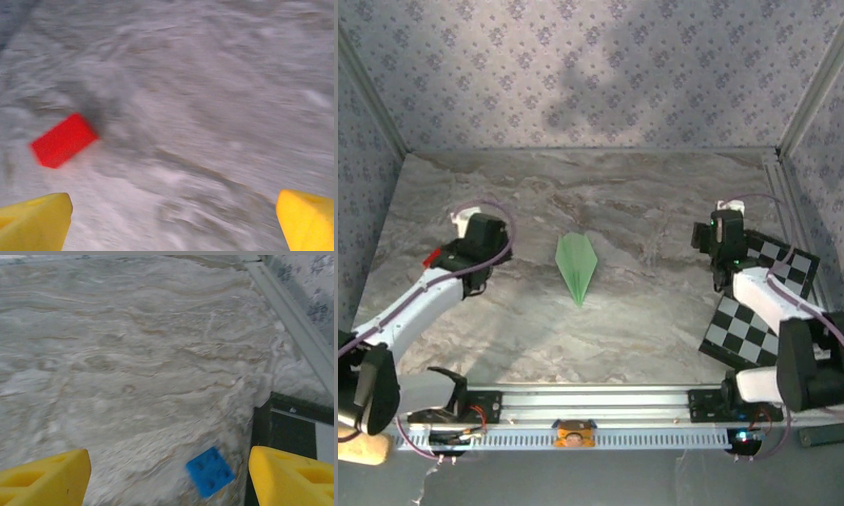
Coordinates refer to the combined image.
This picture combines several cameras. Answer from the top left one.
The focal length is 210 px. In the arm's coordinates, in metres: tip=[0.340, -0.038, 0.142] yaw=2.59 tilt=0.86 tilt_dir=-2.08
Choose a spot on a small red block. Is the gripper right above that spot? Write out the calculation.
Small red block: at (64, 140)
Spot straight below the gripper: (178, 210)
Gap right in the picture ~ -0.119 m
Gap up in the picture ~ 0.068 m
Picture right, in the arm's axes = (cos(yaw), sin(yaw)) = (cos(2.59), sin(2.59)) = (-0.852, 0.524)
Picture up, in the arm's axes = (-sin(yaw), cos(yaw)) = (-0.524, -0.852)
Move = gap right * picture right + gap up * picture up = -0.119 * (-0.852, 0.524) + 0.068 * (-0.524, -0.852) = (0.066, -0.120) m
Target = tip + move = (0.340, -0.038) + (0.066, -0.120) = (0.406, -0.158) m
Length of the move = sqrt(0.066**2 + (-0.120)**2) = 0.137 m
Lined up (within 0.02 m)? 0.137 >= 0.02, so no
